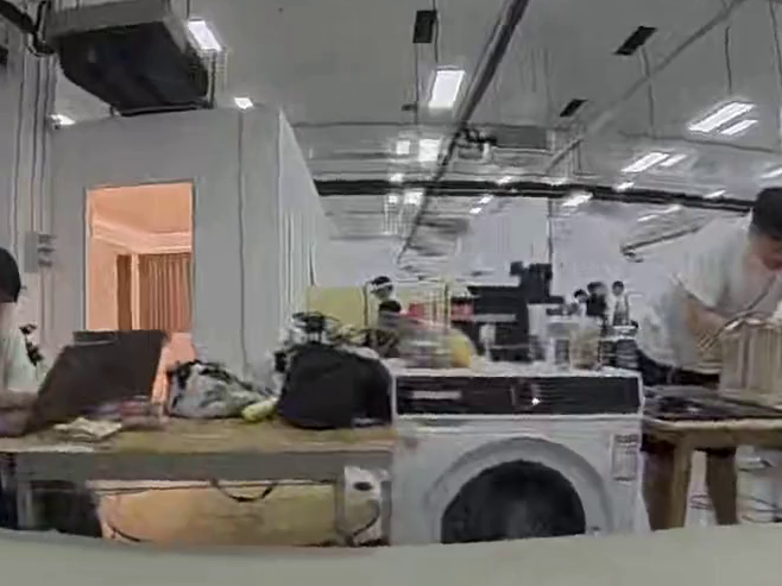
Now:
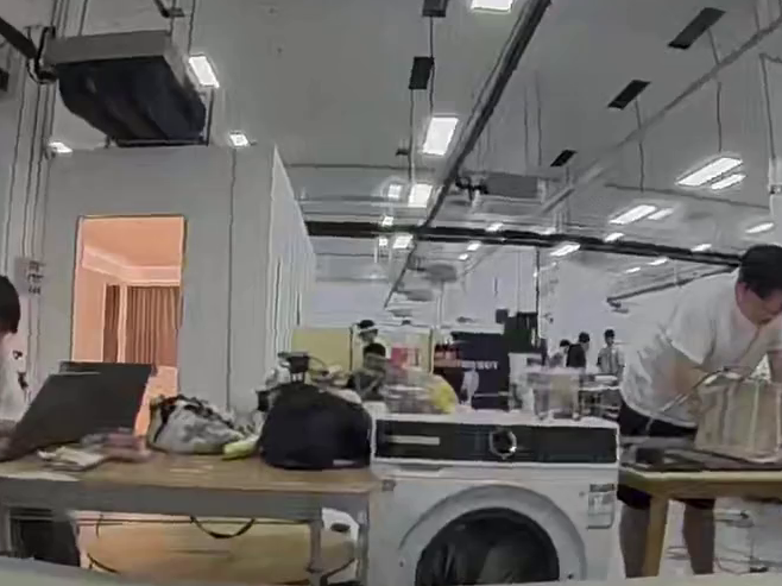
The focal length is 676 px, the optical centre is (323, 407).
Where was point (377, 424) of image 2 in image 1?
[396, 381]
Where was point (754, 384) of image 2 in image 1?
[774, 330]
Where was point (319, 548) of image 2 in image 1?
[343, 507]
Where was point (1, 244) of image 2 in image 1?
[10, 219]
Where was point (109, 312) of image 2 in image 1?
[121, 281]
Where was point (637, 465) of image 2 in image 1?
[661, 414]
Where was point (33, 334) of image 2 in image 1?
[46, 307]
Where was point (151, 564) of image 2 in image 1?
[174, 530]
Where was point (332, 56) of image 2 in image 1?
[333, 13]
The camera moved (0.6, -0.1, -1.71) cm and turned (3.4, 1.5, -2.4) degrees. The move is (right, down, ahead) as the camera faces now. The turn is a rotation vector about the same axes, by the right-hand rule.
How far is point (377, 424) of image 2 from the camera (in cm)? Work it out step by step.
Match in image 1: (396, 381)
Lens distortion: small
Corrected for the turn = (396, 381) rotated by (-3.4, -1.5, 2.4) degrees = (378, 424)
Parallax in x = 378 − 377 = 1 px, too small to triangulate
Estimated depth ≈ 151.3 cm
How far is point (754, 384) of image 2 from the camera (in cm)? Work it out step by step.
Match in image 1: (774, 330)
Lens distortion: too large to triangulate
Estimated depth ≈ 147.1 cm
